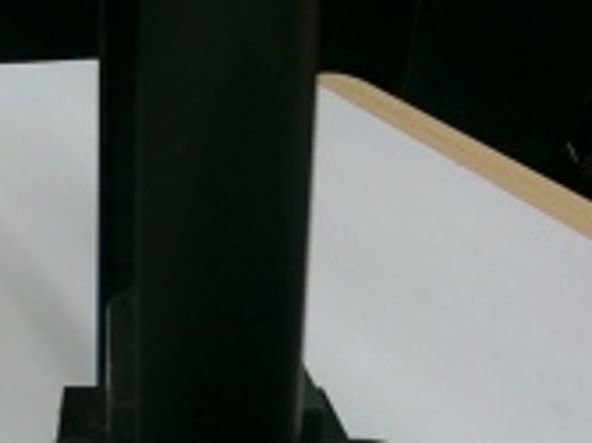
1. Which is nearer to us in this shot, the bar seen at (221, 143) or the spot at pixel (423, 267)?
the bar seen at (221, 143)
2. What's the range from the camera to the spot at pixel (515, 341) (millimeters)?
roughly 347 mm
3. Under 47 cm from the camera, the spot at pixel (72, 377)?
yes
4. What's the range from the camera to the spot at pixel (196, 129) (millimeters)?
roughly 57 mm
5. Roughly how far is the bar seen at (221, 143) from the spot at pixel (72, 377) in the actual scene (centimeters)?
roughly 21.9 cm
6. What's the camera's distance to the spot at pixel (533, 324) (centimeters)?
roughly 36.2 cm
